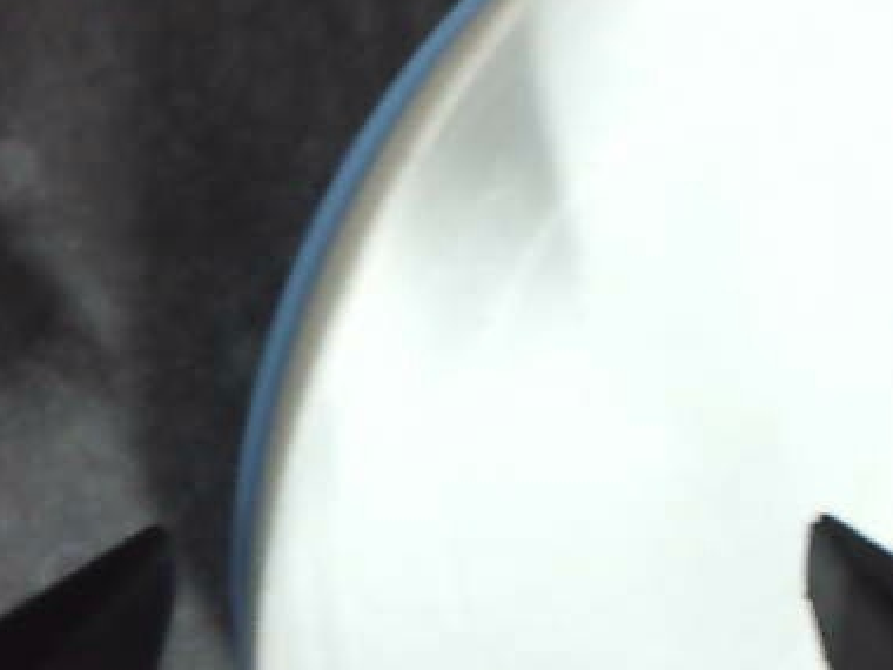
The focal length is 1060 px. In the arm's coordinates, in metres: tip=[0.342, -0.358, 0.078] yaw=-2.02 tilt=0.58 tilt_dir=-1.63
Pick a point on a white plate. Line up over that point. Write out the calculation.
White plate: pixel (741, 236)
Spot straight below the gripper: (358, 462)
Offset right in the picture ≈ 0.076 m
Offset up in the picture ≈ 0.029 m
Picture right, in the arm's axes = (cos(yaw), sin(yaw)) = (cos(-2.02), sin(-2.02)) = (-0.434, -0.901)
Picture up, in the arm's axes = (-sin(yaw), cos(yaw)) = (0.901, -0.434)
Move = offset right × picture right + offset up × picture up = 0.076 × (-0.434, -0.901) + 0.029 × (0.901, -0.434) = (-0.007, -0.081) m
Goal = tip + move = (0.342, -0.358) + (-0.007, -0.081) = (0.335, -0.439) m
Length of the move = √((-0.007)² + (-0.081)²) = 0.081 m
Lined up already (within 0.02 m)? 0.081 ≥ 0.02, so no
